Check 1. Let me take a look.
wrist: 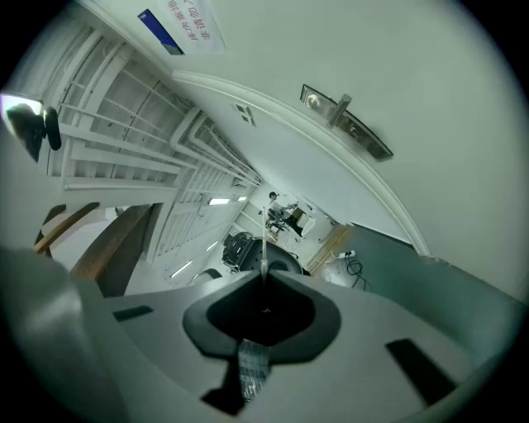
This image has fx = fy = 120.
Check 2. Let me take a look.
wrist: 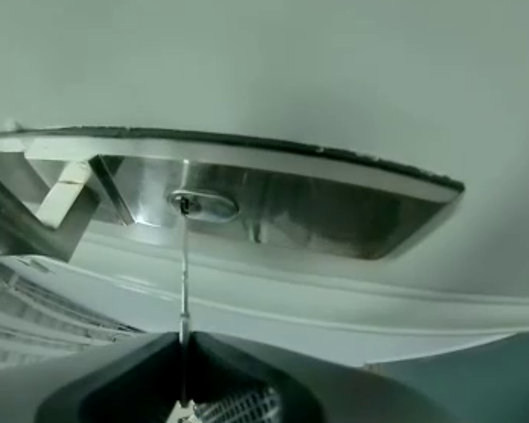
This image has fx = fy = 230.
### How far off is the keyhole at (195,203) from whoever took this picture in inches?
4.4 in

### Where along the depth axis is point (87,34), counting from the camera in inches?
2.1 in

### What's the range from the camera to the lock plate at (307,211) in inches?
4.6 in

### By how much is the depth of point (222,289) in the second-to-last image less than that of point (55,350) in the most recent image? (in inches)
45.8 in

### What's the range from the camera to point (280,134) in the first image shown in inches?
26.6 in

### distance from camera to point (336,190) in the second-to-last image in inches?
36.1 in

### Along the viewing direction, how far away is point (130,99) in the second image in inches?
3.0 in

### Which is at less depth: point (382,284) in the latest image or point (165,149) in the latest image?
point (165,149) in the latest image

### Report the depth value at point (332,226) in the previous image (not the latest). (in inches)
95.9 in

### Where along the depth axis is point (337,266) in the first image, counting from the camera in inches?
51.9 in

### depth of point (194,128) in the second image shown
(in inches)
3.5 in

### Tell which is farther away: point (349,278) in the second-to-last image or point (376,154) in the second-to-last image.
point (349,278) in the second-to-last image

